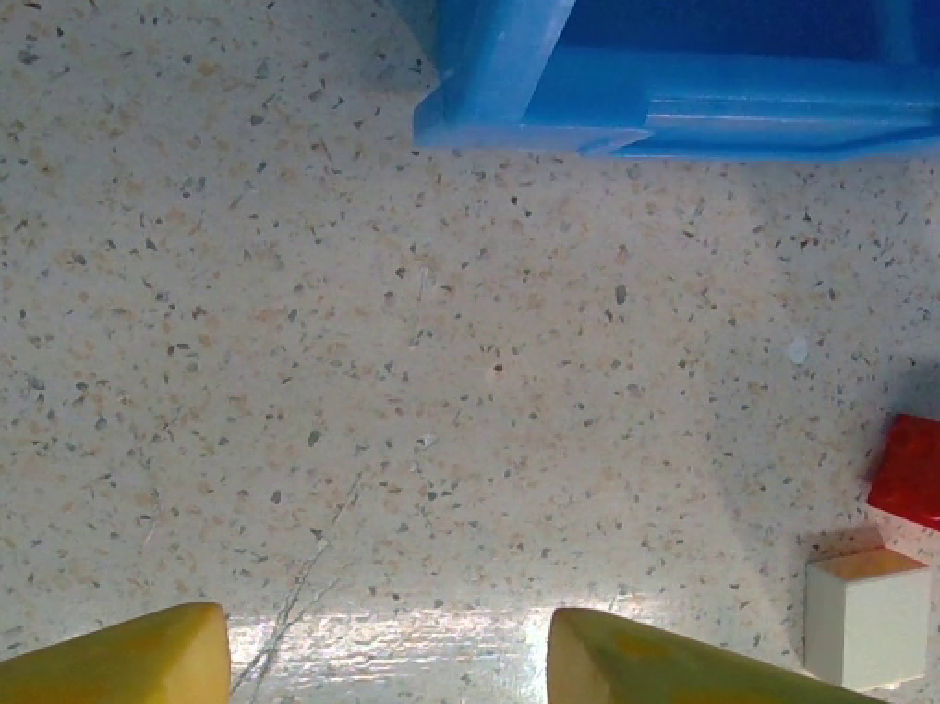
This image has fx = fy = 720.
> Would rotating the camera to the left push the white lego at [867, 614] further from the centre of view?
yes
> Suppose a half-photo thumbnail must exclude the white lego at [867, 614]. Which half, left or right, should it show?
left
